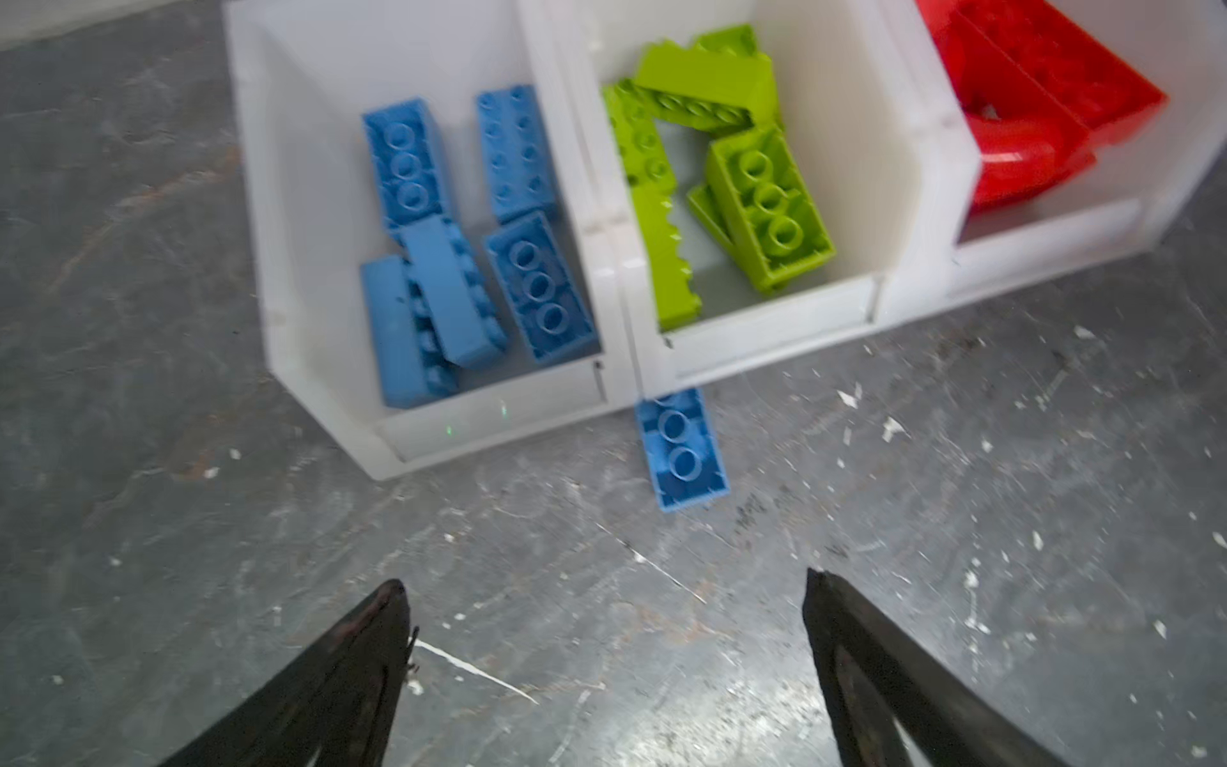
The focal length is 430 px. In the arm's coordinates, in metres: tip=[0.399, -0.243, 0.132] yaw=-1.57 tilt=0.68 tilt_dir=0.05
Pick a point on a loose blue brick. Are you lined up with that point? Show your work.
Loose blue brick: pixel (682, 449)
Going straight down, the gripper lands at: (617, 531)
Gap right in the picture ≈ 0.029 m
Gap up in the picture ≈ 0.035 m
Picture right, in the arm's axes = (cos(yaw), sin(yaw)) = (cos(-1.57), sin(-1.57)) = (0.001, -1.000)
Picture up, in the arm's axes = (-sin(yaw), cos(yaw)) = (1.000, 0.001)
Move = gap right * picture right + gap up * picture up = 0.029 * (0.001, -1.000) + 0.035 * (1.000, 0.001) = (0.035, -0.029) m
Target = tip + move = (0.399, -0.243) + (0.035, -0.029) = (0.434, -0.272) m
Distance to move = sqrt(0.035^2 + (-0.029)^2) = 0.045 m
Lined up (within 0.02 m)? 0.045 >= 0.02, so no
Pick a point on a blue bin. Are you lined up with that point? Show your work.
Blue bin: pixel (305, 199)
Going straight down, the gripper lands at: (617, 531)
Gap right in the picture ≈ -0.123 m
Gap up in the picture ≈ 0.126 m
Picture right, in the arm's axes = (cos(yaw), sin(yaw)) = (cos(-1.57), sin(-1.57)) = (0.001, -1.000)
Picture up, in the arm's axes = (-sin(yaw), cos(yaw)) = (1.000, 0.001)
Move = gap right * picture right + gap up * picture up = -0.123 * (0.001, -1.000) + 0.126 * (1.000, 0.001) = (0.126, 0.123) m
Target = tip + move = (0.399, -0.243) + (0.126, 0.123) = (0.525, -0.120) m
Distance to move = sqrt(0.126^2 + 0.123^2) = 0.176 m
Lined up (within 0.02 m)? 0.176 >= 0.02, so no
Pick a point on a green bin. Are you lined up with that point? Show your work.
Green bin: pixel (857, 167)
Going straight down, the gripper lands at: (617, 531)
Gap right in the picture ≈ 0.102 m
Gap up in the picture ≈ 0.142 m
Picture right, in the arm's axes = (cos(yaw), sin(yaw)) = (cos(-1.57), sin(-1.57)) = (0.001, -1.000)
Picture up, in the arm's axes = (-sin(yaw), cos(yaw)) = (1.000, 0.001)
Move = gap right * picture right + gap up * picture up = 0.102 * (0.001, -1.000) + 0.142 * (1.000, 0.001) = (0.142, -0.102) m
Target = tip + move = (0.399, -0.243) + (0.142, -0.102) = (0.541, -0.345) m
Distance to move = sqrt(0.142^2 + (-0.102)^2) = 0.175 m
Lined up (within 0.02 m)? 0.175 >= 0.02, so no
